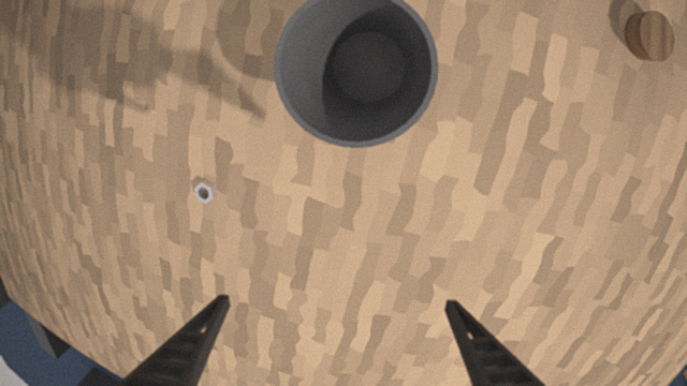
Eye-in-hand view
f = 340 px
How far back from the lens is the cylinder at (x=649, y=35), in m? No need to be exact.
0.15

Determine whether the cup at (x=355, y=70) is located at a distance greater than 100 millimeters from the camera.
Yes

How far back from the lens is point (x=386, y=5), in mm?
140

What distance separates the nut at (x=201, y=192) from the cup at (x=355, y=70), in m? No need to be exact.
0.16

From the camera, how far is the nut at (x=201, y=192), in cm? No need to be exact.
26

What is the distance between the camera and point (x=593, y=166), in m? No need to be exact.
0.21

